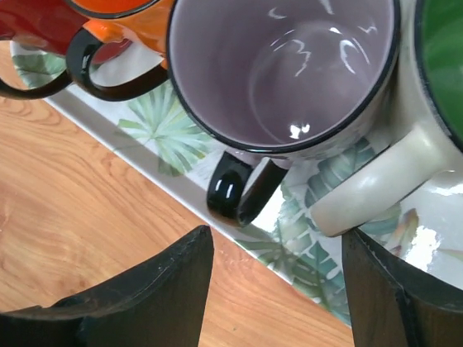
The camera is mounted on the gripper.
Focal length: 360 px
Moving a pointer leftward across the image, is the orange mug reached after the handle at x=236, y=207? yes
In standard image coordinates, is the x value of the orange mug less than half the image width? yes
